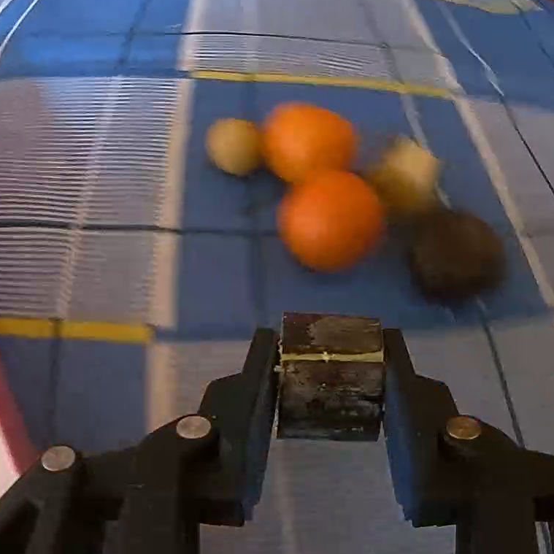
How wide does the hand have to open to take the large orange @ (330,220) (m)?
0.040

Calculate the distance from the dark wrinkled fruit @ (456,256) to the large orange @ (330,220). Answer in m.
0.056

